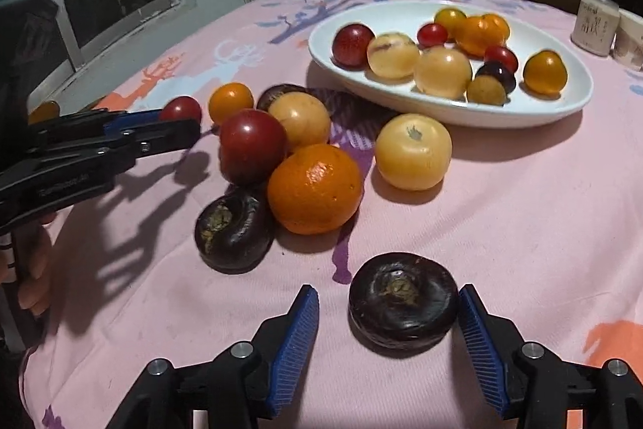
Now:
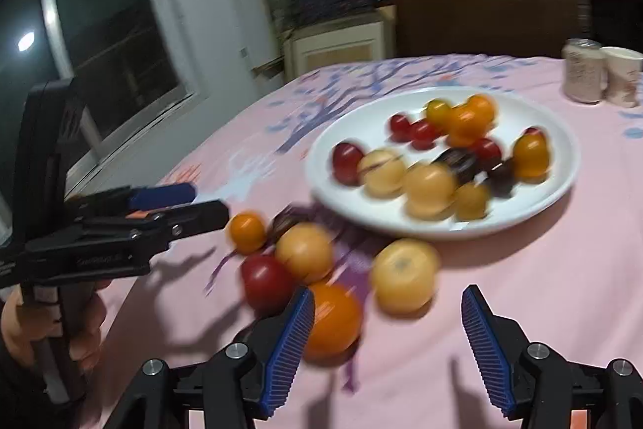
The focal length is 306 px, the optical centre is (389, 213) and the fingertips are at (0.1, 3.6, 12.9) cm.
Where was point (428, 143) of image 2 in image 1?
[440, 44]
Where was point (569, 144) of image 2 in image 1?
[583, 72]
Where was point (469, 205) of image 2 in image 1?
[486, 92]
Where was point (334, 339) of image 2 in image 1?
[328, 211]
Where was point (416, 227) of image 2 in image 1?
[428, 101]
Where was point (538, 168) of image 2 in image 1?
[552, 85]
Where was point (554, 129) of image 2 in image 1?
[568, 58]
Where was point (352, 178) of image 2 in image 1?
[357, 57]
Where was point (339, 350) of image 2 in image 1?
[333, 227]
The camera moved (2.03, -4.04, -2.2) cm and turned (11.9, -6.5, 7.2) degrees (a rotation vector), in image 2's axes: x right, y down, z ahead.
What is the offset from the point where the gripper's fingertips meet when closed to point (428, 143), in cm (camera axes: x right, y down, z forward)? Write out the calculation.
In image 1: (440, 44)
Lens distortion: too large to triangulate
Estimated depth ≈ 30.5 cm
Right of the camera ≈ 4.0 cm
Down from the camera ≈ -7.1 cm
Offset = (right, down, depth) - fingertips = (4.0, -7.1, 30.5) - (0.1, 3.6, 12.9) = (3.9, -10.7, 17.6) cm
Would the fingertips close on that exact spot? no
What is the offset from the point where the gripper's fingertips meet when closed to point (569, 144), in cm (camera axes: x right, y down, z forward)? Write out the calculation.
In image 1: (583, 72)
Lens distortion: too large to triangulate
Estimated depth ≈ 24.2 cm
Right of the camera ≈ 16.5 cm
Down from the camera ≈ -6.4 cm
Offset = (right, down, depth) - fingertips = (16.5, -6.4, 24.2) - (0.1, 3.6, 12.9) = (16.4, -10.0, 11.3) cm
Would the fingertips close on that exact spot? no
